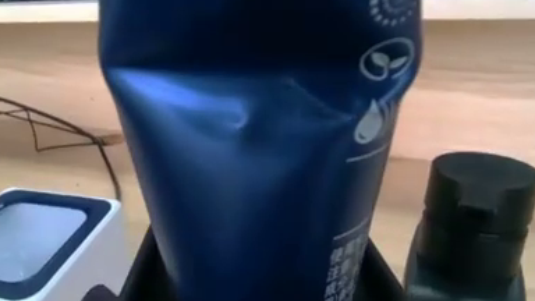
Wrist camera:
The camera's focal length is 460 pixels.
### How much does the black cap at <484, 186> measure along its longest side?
4.0cm

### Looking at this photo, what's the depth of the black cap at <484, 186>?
12.3cm

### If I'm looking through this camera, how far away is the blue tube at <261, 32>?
4.4cm

